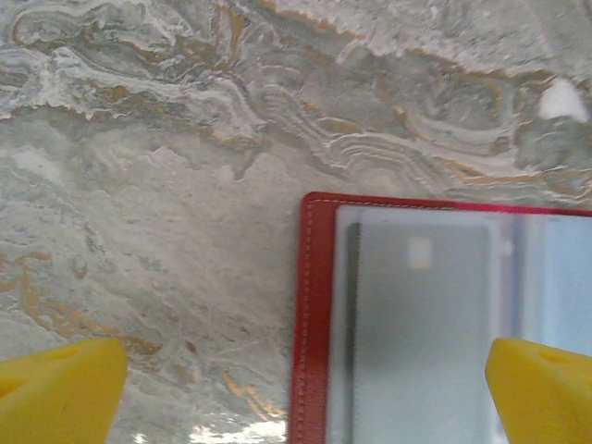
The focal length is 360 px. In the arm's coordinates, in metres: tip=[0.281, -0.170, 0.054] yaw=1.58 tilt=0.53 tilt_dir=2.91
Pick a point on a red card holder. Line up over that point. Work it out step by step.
Red card holder: at (307, 421)
Where the gripper would land: (290, 326)
Offset right in the picture: about 0.007 m
Offset up in the picture: about -0.035 m
Picture right, in the arm's axes = (cos(yaw), sin(yaw)) = (cos(1.58), sin(1.58)) = (-0.009, 1.000)
Picture up, in the arm's axes = (-sin(yaw), cos(yaw)) = (-1.000, -0.009)
Move = offset right * picture right + offset up * picture up = 0.007 * (-0.009, 1.000) + (-0.035) * (-1.000, -0.009) = (0.035, 0.007) m
Goal = tip + move = (0.281, -0.170) + (0.035, 0.007) = (0.316, -0.163) m
Length of the move = sqrt(0.035^2 + 0.007^2) = 0.036 m
Already lined up (within 0.02 m)? 0.036 >= 0.02, so no
